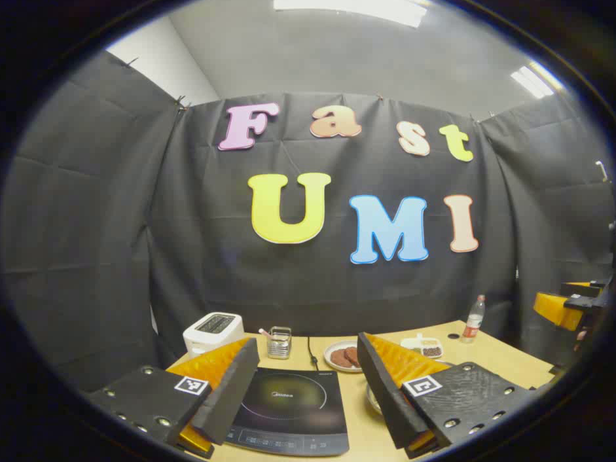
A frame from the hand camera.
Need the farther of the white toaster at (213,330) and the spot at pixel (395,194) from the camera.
spot at pixel (395,194)

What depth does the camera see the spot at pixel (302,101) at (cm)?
93.6

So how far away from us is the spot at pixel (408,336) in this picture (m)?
0.742

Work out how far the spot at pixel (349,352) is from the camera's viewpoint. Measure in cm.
62.4

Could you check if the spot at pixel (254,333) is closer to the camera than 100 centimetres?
yes

